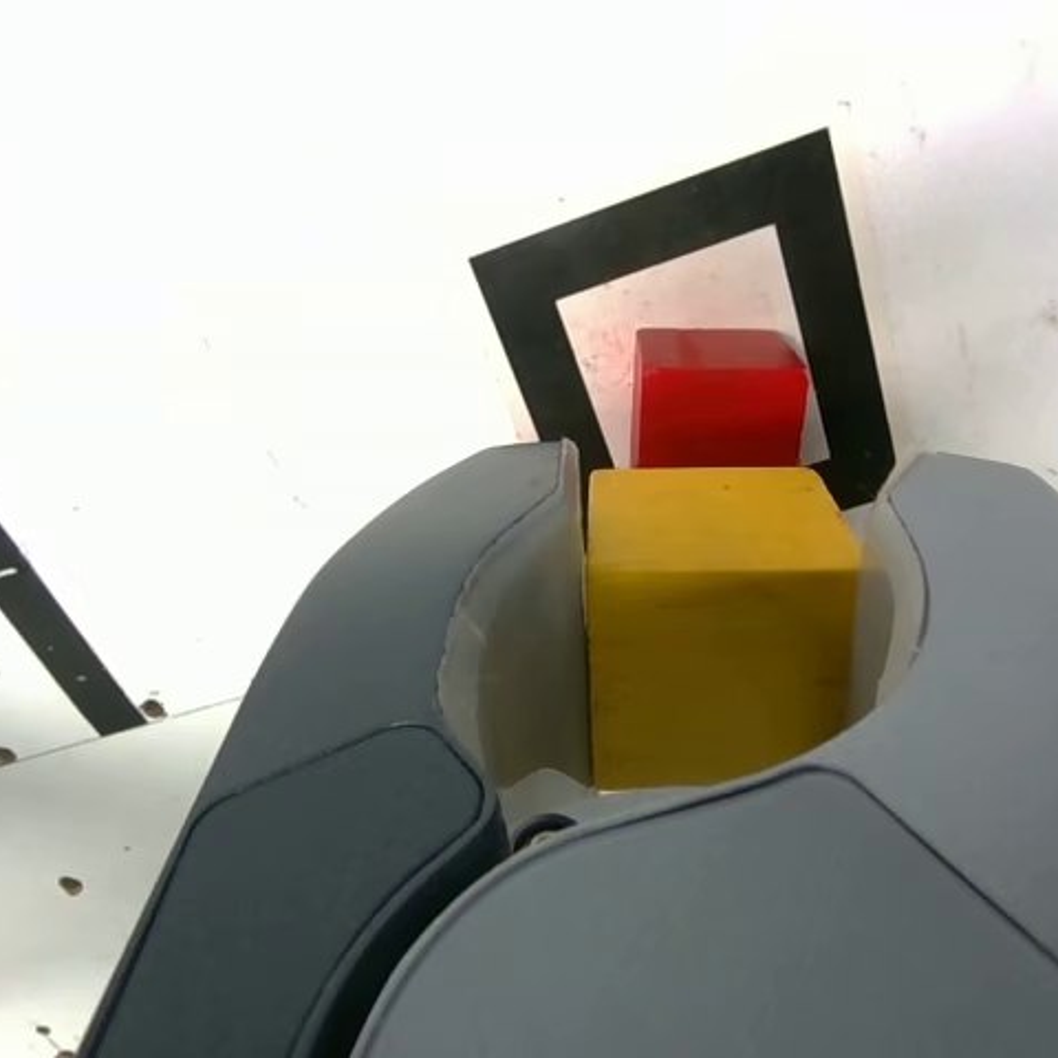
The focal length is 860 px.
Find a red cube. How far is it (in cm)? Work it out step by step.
Position in the image: (719, 395)
Endpoints: (633, 397), (807, 397)
Apparent size = 807 - 633 = 174 px
Physical size: about 4.1 cm
Distance from the camera = focal length * physical size / apparent size = 860 * 4.1 / 174 = 20.3 cm
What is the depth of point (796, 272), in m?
0.230
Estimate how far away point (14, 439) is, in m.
0.255
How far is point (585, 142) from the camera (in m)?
0.217
